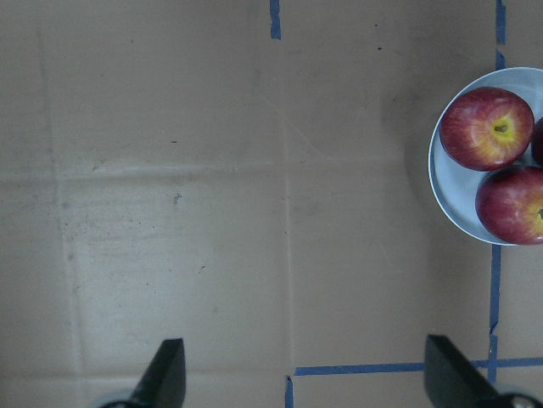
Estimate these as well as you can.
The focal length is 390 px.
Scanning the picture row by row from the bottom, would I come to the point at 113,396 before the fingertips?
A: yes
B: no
A

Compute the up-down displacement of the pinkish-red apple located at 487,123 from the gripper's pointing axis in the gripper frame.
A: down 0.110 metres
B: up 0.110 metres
B

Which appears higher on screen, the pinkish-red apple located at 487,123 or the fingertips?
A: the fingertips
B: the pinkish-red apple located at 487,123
B

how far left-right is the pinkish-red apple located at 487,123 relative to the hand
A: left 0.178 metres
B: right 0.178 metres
B

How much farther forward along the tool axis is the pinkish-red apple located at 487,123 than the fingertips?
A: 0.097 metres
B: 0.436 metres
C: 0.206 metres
C

